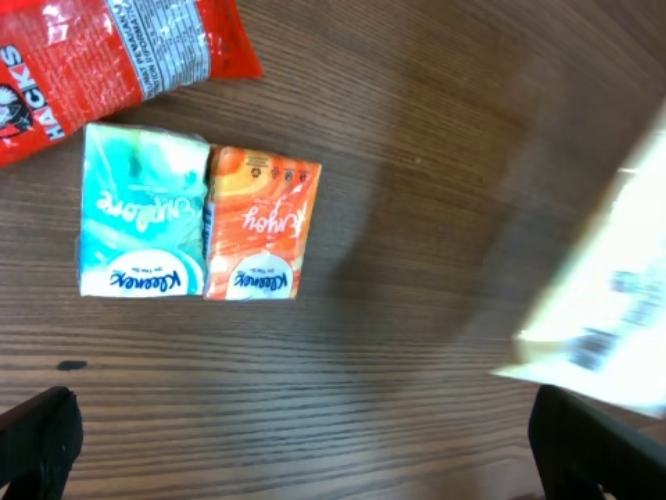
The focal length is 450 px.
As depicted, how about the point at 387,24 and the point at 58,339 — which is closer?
the point at 58,339

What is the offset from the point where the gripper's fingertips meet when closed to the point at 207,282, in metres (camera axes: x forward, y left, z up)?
(0.118, 0.054, 0.018)

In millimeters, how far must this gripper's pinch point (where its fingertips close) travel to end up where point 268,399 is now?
209

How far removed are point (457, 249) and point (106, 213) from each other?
0.250 meters

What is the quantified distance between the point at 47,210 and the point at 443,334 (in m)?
0.289

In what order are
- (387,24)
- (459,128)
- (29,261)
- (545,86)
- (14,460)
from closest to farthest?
(14,460)
(29,261)
(387,24)
(459,128)
(545,86)

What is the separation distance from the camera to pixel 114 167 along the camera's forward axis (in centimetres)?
16.5

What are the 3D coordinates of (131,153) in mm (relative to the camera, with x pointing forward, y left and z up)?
(167, 77, 37)

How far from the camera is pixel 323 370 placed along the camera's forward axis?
309 millimetres

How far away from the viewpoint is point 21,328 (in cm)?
20.0

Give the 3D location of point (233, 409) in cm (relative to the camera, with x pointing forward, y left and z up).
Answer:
(27.9, 6.3, -10.0)

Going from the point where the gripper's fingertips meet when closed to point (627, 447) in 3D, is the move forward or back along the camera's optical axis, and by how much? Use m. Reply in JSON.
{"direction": "back", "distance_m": 0.024}

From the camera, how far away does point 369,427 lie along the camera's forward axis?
1.161 feet

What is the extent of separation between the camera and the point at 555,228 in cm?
40.2

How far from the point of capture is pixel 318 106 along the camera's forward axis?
0.246 m

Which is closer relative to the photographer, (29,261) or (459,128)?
(29,261)

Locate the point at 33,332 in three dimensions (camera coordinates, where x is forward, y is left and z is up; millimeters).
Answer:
(203, 142, -39)

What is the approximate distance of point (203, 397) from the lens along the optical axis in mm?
264

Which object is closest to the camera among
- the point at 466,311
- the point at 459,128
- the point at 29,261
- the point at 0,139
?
the point at 0,139

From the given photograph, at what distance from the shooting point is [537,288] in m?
0.416

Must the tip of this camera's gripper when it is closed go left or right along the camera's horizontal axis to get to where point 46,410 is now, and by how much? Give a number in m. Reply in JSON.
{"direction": "left", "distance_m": 0.047}

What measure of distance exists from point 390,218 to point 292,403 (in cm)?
14.1

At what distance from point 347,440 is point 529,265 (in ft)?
0.700

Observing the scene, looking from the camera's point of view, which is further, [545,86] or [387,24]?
[545,86]

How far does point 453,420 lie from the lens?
0.413 metres

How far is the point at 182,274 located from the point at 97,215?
1.77 inches

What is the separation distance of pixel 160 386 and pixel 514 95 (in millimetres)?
301
